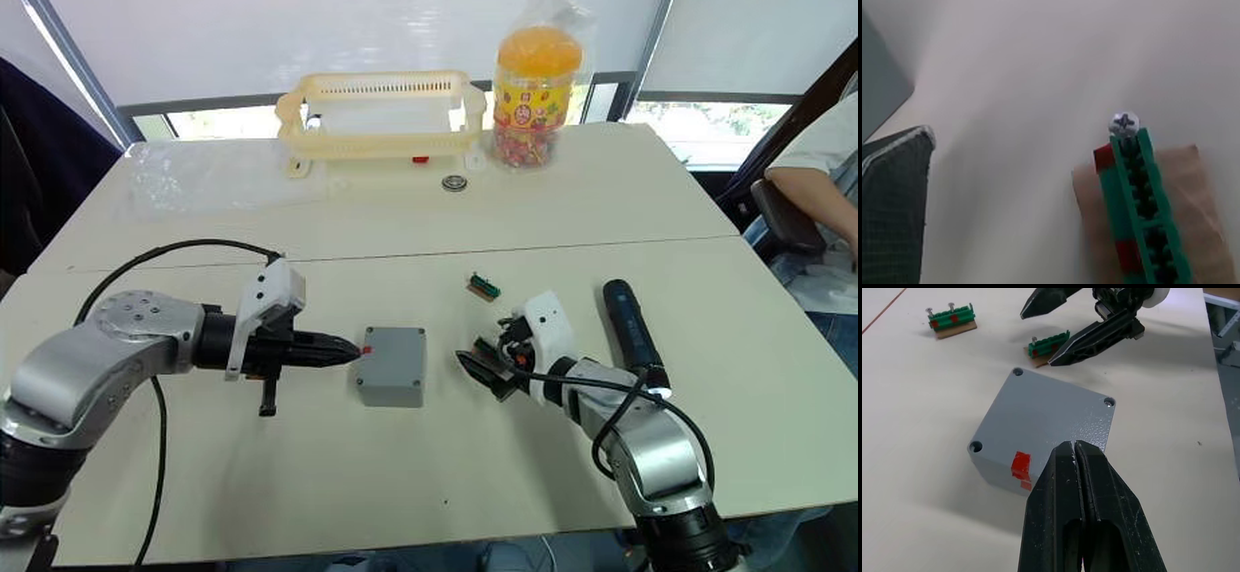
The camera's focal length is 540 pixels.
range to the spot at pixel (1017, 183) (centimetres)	13.0
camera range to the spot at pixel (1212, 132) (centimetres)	12.9
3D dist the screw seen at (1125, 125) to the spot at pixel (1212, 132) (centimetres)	2.7
